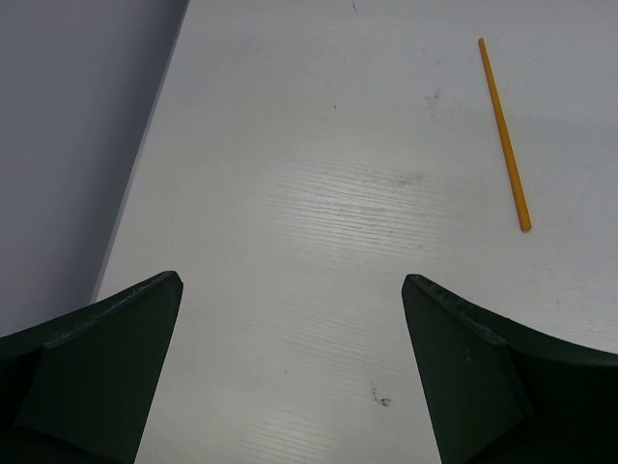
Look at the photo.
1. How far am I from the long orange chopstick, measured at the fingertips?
about 26.2 cm
